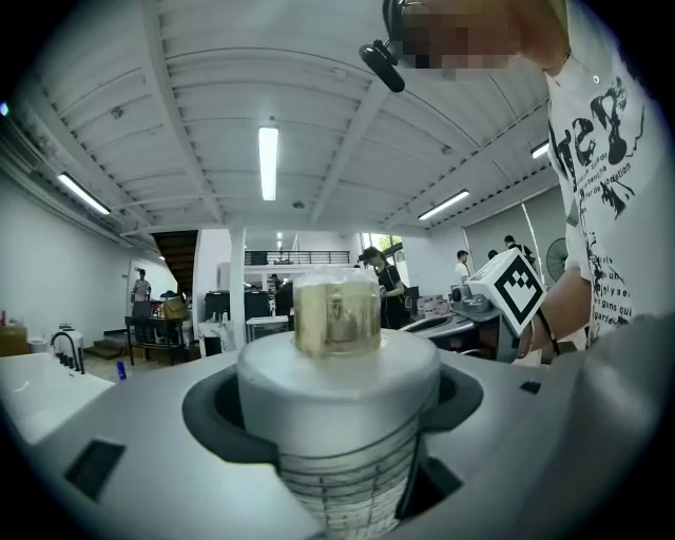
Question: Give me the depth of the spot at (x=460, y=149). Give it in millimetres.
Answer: 1783 mm

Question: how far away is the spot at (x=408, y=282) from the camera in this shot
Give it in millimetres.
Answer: 6065 mm

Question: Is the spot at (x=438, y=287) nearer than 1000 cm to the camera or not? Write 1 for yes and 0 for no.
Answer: 1

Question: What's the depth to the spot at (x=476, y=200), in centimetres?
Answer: 332.2 cm

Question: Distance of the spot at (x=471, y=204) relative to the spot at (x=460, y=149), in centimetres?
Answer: 254.0 cm

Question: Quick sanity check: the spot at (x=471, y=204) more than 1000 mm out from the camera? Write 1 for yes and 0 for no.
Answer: 1

